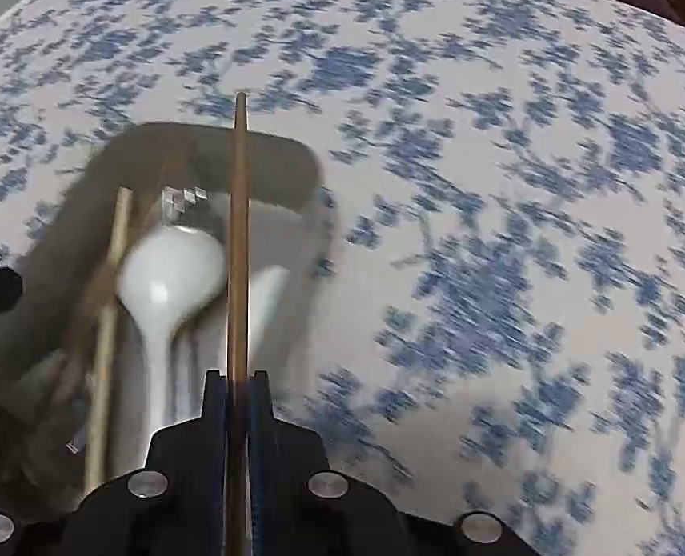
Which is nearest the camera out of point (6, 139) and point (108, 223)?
point (108, 223)
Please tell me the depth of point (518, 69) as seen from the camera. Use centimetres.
roughly 35.4 cm
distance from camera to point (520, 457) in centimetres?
roughly 20.4 cm
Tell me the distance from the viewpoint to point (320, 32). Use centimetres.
roughly 38.2 cm
